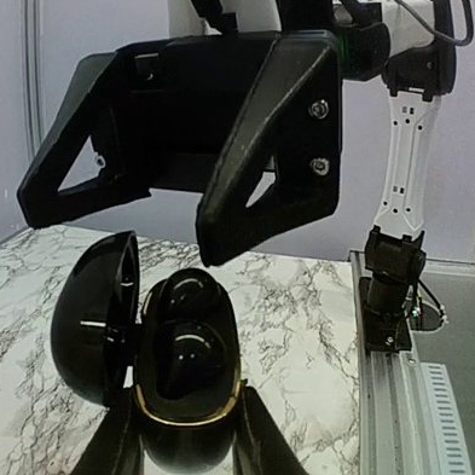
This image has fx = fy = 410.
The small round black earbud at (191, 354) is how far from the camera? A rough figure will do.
0.07 meters.
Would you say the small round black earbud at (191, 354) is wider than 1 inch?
No.
